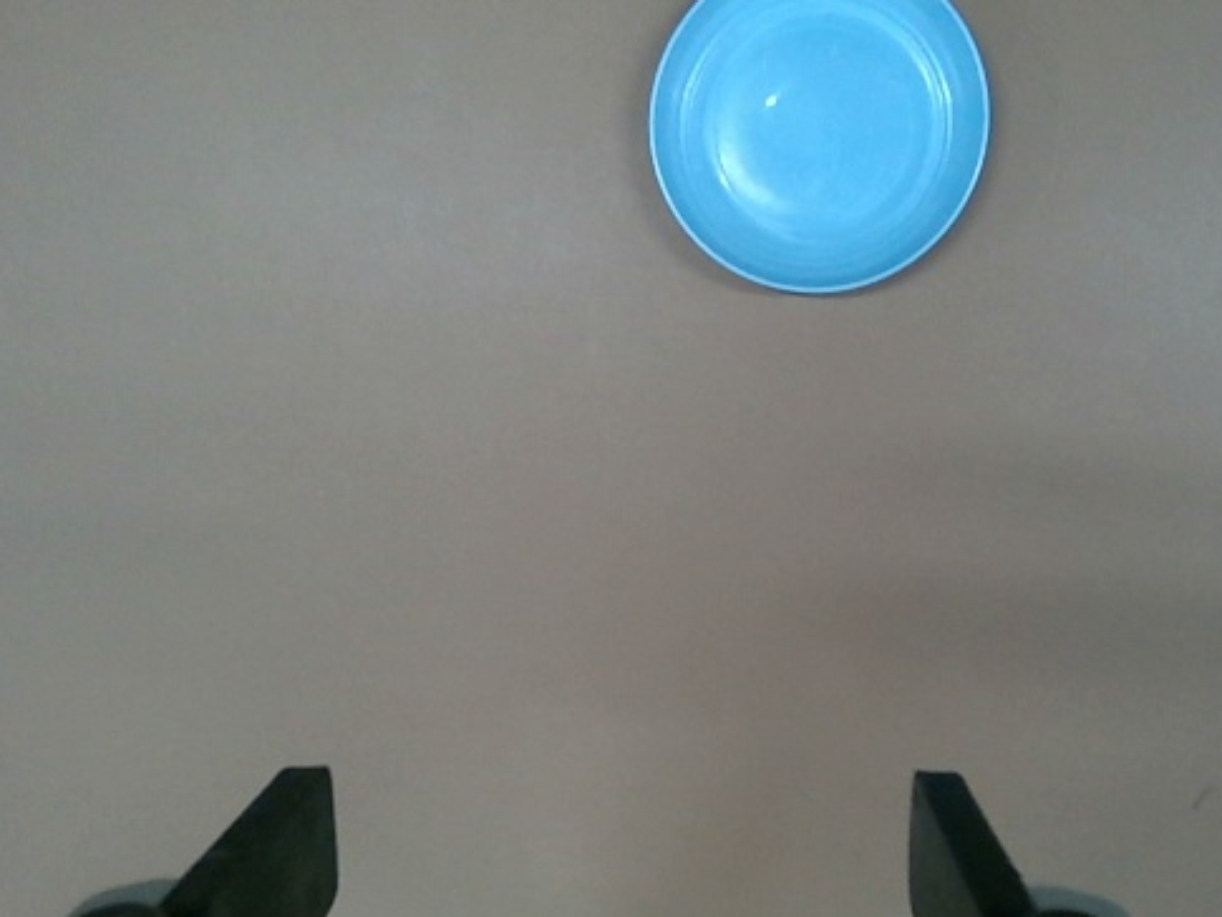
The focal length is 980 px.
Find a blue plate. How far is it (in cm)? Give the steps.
Position in the image: (817, 124)
Edges: (651, 118), (988, 118)
Size in the image = 988 - 651 = 337 px
True size ≈ 19.9 cm
Depth = focal length · true size / size in the image = 980 · 19.9 / 337 = 57.9 cm
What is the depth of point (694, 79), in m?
0.589
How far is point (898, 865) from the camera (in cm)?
66.6
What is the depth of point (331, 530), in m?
0.660
